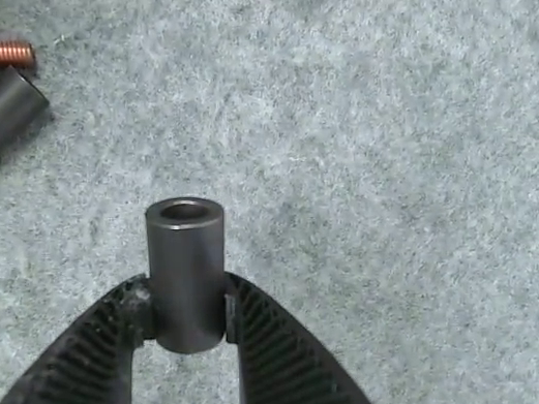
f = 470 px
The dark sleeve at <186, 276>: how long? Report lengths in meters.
0.040

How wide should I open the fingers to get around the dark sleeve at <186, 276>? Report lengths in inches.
0.8

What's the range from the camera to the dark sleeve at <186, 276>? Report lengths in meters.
0.111

